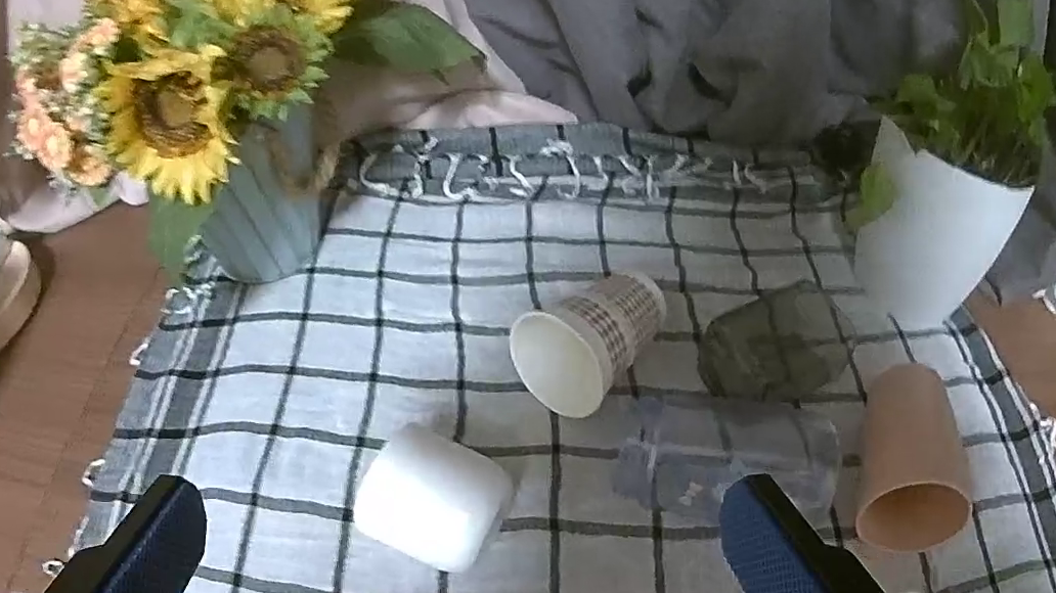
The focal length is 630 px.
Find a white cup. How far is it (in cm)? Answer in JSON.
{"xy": [435, 498], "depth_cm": 29.9}
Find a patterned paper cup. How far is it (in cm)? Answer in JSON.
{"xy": [588, 339], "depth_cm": 35.9}
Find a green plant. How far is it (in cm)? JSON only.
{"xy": [936, 232], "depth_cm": 36.2}
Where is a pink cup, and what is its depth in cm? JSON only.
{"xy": [913, 459], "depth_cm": 27.7}
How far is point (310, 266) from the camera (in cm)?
52.3
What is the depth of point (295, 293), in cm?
49.8
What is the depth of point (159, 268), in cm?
54.7
